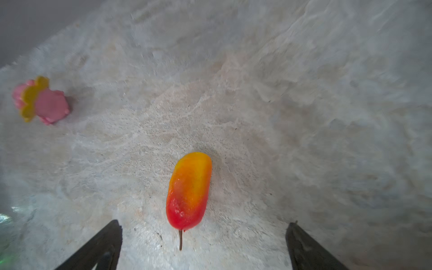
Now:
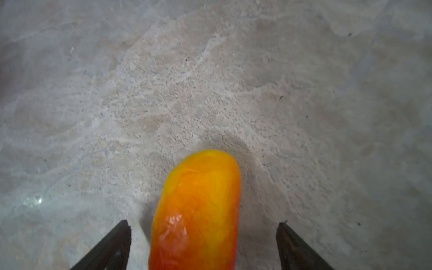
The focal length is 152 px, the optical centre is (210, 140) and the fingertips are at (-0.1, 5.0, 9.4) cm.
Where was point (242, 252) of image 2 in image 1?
[212, 208]
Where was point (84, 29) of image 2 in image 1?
[132, 84]
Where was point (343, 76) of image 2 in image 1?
[265, 121]
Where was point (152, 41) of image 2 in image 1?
[170, 94]
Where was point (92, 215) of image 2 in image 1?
[128, 187]
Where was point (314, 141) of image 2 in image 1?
[251, 151]
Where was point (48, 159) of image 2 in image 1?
[104, 154]
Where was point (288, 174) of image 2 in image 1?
[237, 168]
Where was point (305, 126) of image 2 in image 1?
[247, 144]
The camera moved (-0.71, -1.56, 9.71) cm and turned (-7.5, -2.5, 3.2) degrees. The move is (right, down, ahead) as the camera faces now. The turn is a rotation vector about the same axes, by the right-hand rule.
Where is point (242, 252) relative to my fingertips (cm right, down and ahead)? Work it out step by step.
Same point in image 1: (212, 208)
Lens distortion: small
Corrected for the turn = (212, 208) rotated by (7.5, 2.5, -3.2) degrees = (221, 185)
Shift in y = 185 − 252 = -67 px
Pixels from centre = 185 − 140 = 45 px
Depth = (focal length × move down − pixels from centre × move ahead) ÷ shift = (152 × (-1.56) − 45 × 9.71) ÷ (-67) = (-237.12 − 436.95) ÷ (-67) = -674.07 ÷ (-67) = 10.1 cm
Right of the camera ≈ 2.1 cm
Down from the camera ≈ 7.0 cm
Offset = (right, down, depth) − fingertips = (2.1, 7.0, 10.1) − (-0.1, 5.0, 9.4) = (2.2, 2.0, 0.7) cm
If I closed now, would that point be between the fingertips? no
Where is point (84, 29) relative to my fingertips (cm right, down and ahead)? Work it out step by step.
Same point in image 1: (132, 84)
Lens distortion: small
Corrected for the turn = (132, 84) rotated by (7.5, 2.5, -3.2) degrees = (132, 66)
Shift in x = 132 − 84 = 48 px
Pixels from centre = 132 − 210 = -78 px
Depth = (focal length × move right − pixels from centre × move ahead) ÷ shift = (152 × (-0.71) − (-78) × 9.71) ÷ 48 = (-107.92 − (-757.38)) ÷ 48 = 649.46 ÷ 48 = 13.5 cm
Right of the camera ≈ -11.2 cm
Down from the camera ≈ -9.3 cm
Offset = (right, down, depth) − fingertips = (-11.2, -9.3, 13.5) − (-0.1, 5.0, 9.4) = (-11.1, -14.3, 4.1) cm
If I closed now, would that point be between the fingertips? no
